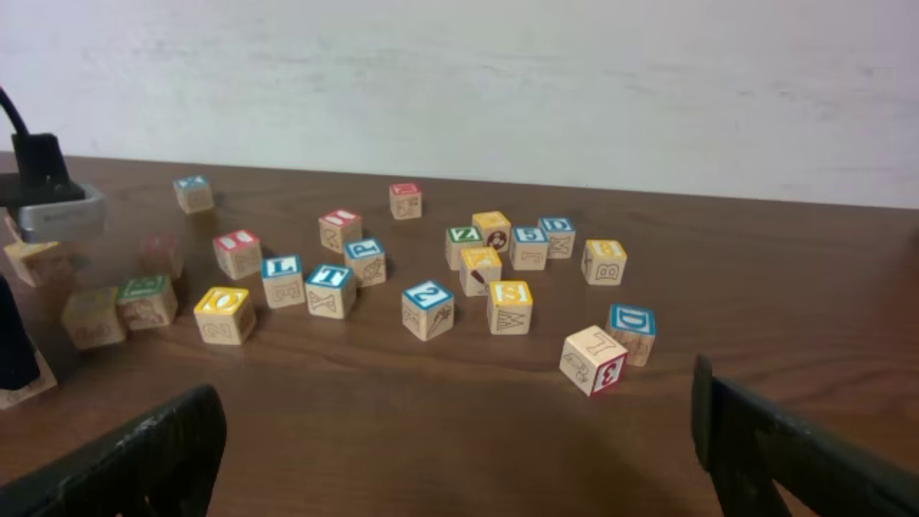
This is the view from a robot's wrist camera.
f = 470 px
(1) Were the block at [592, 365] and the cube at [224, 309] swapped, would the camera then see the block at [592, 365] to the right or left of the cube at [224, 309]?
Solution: left
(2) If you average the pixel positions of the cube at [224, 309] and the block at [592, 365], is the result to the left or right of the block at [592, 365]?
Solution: left
